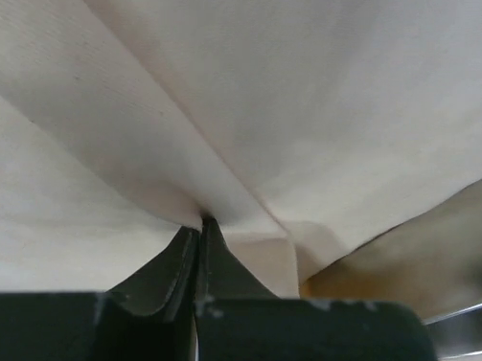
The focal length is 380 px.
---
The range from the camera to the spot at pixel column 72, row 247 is 6.4 inches.
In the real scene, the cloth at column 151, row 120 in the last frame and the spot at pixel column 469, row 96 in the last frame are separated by 3.5 inches, point to point.
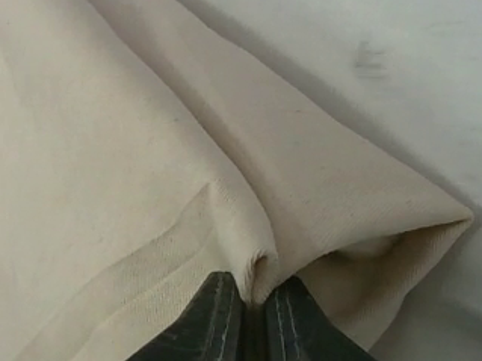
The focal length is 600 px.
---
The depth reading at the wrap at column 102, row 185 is 8.5 inches.
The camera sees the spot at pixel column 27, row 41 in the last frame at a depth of 10.1 inches.
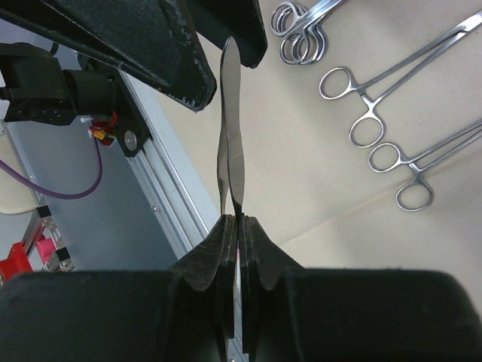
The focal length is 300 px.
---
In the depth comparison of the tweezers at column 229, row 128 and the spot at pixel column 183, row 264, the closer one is the spot at pixel column 183, row 264.
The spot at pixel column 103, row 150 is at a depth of 19.9 inches.
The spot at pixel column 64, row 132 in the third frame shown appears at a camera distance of 23.0 inches.
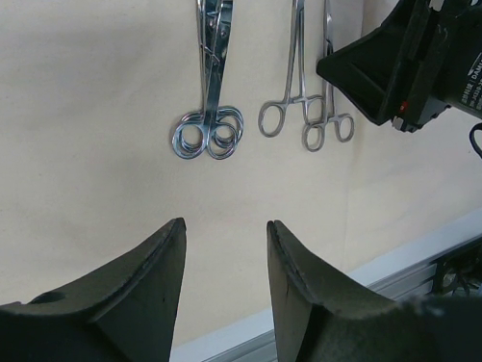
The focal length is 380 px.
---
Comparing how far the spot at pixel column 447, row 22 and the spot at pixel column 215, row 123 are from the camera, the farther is the spot at pixel column 215, row 123.
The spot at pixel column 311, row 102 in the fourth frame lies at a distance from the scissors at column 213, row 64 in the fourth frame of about 3.9 inches.
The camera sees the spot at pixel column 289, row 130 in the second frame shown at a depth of 7.1 inches.
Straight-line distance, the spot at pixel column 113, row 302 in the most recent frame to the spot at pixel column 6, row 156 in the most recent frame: 7.6 inches.
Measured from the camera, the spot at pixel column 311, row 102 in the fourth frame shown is 12.6 inches away.
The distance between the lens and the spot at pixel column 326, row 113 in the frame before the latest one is 9.8 inches.
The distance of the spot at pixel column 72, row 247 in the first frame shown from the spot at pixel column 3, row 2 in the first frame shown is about 4.6 inches.
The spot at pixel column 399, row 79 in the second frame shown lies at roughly 6.7 inches from the camera.
